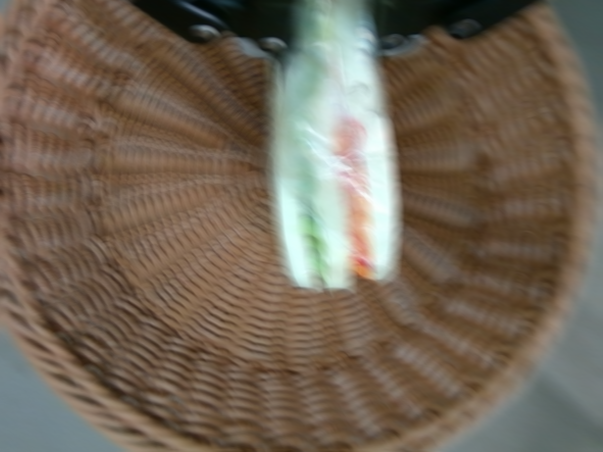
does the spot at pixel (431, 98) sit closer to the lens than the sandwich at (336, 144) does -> no
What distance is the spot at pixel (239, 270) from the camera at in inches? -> 8.5 in
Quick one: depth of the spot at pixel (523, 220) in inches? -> 8.3 in
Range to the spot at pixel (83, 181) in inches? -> 8.2 in
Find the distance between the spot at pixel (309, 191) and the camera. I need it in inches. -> 5.7 in
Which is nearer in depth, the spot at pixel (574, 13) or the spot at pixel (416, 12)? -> the spot at pixel (416, 12)
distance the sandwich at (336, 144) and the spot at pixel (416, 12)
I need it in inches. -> 1.8 in
